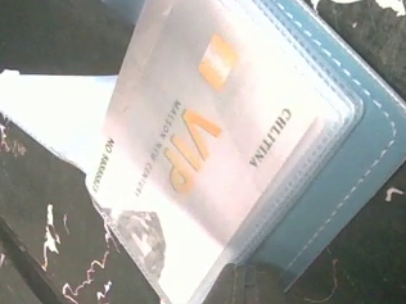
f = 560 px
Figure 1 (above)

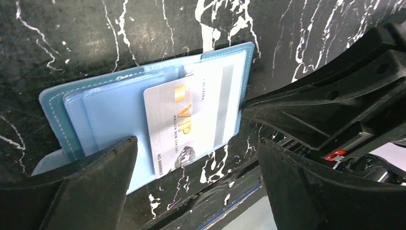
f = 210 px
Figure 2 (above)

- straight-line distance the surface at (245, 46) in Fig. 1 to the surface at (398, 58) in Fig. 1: 3.4cm
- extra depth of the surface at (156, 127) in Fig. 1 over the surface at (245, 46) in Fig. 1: 2.7cm
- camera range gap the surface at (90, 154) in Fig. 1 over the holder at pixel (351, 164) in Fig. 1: 6.5cm
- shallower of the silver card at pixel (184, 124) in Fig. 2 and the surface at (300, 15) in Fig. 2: the silver card at pixel (184, 124) in Fig. 2
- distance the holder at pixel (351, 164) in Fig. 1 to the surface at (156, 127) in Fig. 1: 5.7cm
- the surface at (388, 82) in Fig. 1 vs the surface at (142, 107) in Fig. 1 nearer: the surface at (388, 82) in Fig. 1
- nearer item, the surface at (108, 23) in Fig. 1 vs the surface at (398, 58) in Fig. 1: the surface at (398, 58) in Fig. 1
